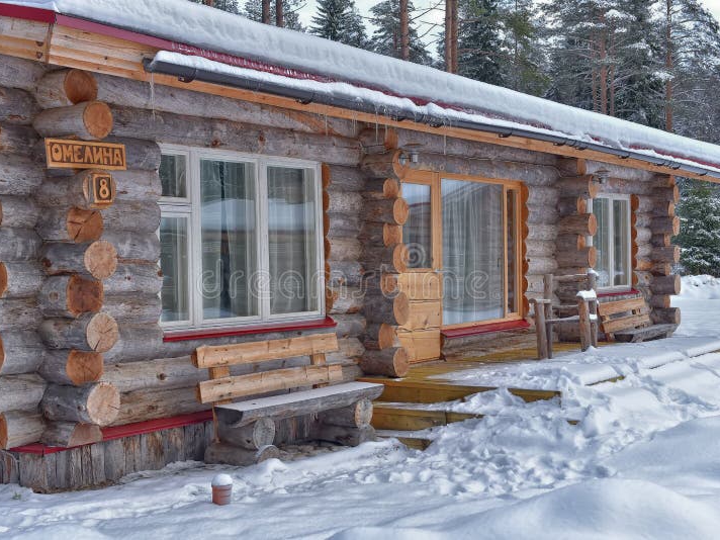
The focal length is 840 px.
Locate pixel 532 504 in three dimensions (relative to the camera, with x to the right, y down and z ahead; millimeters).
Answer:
(881, 1196, 4284)

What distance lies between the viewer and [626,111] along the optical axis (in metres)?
30.8

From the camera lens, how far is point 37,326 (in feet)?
19.7

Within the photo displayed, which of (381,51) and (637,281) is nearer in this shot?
(637,281)

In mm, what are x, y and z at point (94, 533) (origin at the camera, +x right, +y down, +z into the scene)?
(-1520, 1509, 4771)

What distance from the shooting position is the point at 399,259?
8.49 meters

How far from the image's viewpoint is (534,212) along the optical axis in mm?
11491

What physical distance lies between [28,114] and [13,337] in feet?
5.18

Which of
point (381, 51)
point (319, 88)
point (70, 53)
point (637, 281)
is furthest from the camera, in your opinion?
point (381, 51)

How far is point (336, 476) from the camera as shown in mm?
6459

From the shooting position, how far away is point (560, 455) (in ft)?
21.3

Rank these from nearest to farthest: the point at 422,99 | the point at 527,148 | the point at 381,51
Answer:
the point at 422,99 < the point at 527,148 < the point at 381,51

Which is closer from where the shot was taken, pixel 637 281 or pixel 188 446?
pixel 188 446

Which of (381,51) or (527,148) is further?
(381,51)

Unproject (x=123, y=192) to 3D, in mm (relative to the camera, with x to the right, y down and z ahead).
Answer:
(-1799, -589, 6350)

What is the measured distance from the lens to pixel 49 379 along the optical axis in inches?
236

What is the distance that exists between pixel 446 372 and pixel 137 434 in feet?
11.6

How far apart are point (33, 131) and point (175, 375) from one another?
86.7 inches

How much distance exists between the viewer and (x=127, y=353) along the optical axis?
6455 millimetres

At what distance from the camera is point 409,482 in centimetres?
614

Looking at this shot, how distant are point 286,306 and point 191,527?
128 inches

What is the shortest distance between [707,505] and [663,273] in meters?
10.2

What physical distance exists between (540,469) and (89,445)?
335 cm
